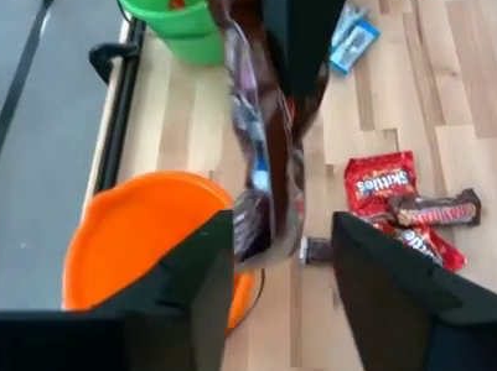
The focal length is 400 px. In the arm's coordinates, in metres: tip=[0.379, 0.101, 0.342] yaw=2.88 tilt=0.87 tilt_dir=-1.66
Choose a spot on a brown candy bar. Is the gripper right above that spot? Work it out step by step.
Brown candy bar: pixel (263, 167)
Going straight down, the gripper lands at: (285, 229)
Gap right in the image ≈ -0.004 m
Gap up in the image ≈ 0.014 m
Image right, in the arm's axes = (cos(yaw), sin(yaw)) = (cos(2.88), sin(2.88)) = (-0.966, 0.259)
Image up, in the arm's axes = (-sin(yaw), cos(yaw)) = (-0.259, -0.966)
Move = gap right × image right + gap up × image up = -0.004 × (-0.966, 0.259) + 0.014 × (-0.259, -0.966) = (0.000, -0.015) m
Goal = tip + move = (0.379, 0.101) + (0.000, -0.015) = (0.379, 0.086) m
Length of the move = √(0.000² + (-0.015)²) = 0.015 m
Lined up (within 0.02 m)? 0.015 < 0.02, so yes
